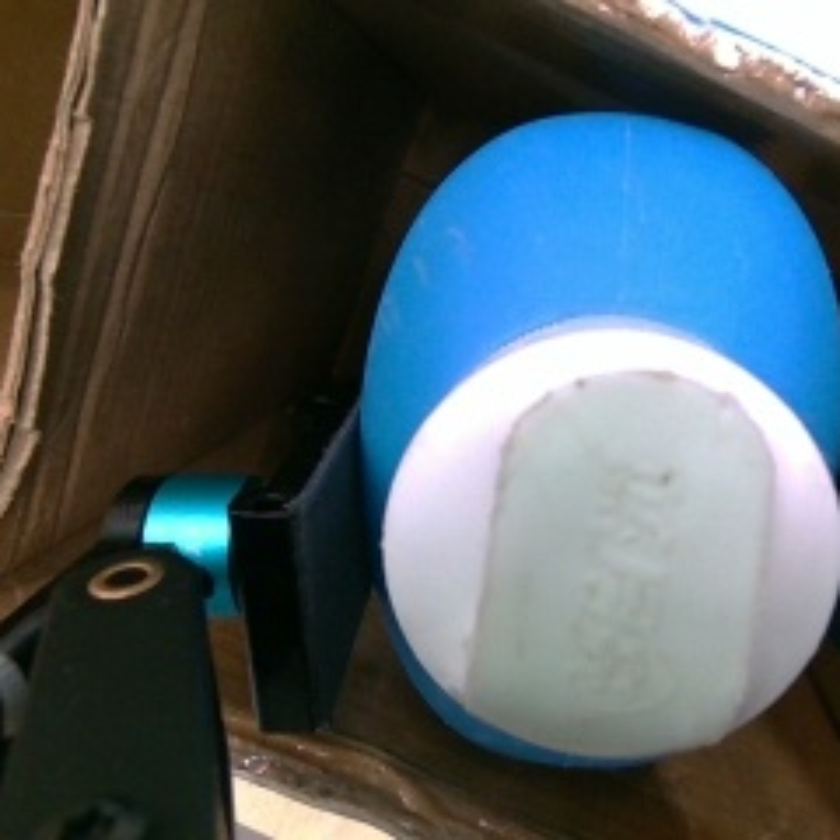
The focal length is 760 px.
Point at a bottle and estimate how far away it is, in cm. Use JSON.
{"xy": [603, 393], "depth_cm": 6.4}
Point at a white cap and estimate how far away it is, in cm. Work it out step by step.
Location: (614, 544)
Endpoints: (517, 737), (710, 352)
Size in the image = √((710 − 517)² + (737 − 352)²) = 431 px
Real size ≈ 3.9 cm
Depth = focal length × real size / size in the image = 760 × 3.9 / 431 = 6.9 cm
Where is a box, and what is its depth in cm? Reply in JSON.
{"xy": [99, 187], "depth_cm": 8.5}
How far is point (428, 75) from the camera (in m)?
0.175
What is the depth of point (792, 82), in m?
0.070
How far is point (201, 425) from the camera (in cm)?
14.5
